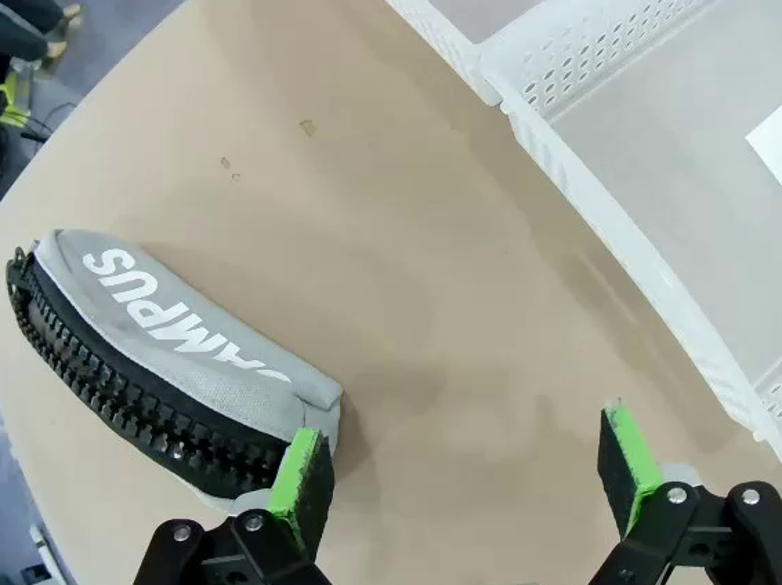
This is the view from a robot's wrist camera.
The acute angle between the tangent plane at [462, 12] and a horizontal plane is 0°.
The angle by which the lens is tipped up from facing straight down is 16°.
